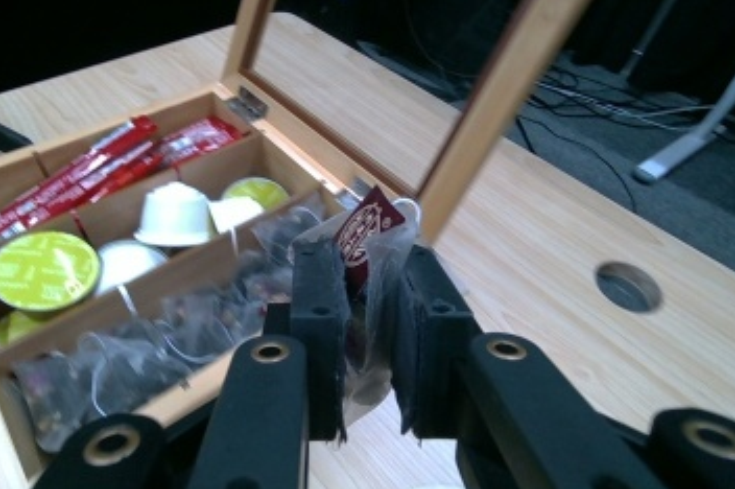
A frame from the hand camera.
**To grab the lid seen at <42, 268> from the side while staying clear of the cup seen at <176, 218>, approach from its left or right side, camera's view?**
left

**If the cup seen at <176, 218> slid into the lid seen at <42, 268>, which way would the lid seen at <42, 268> get knocked from the camera's view, left or right?**
left

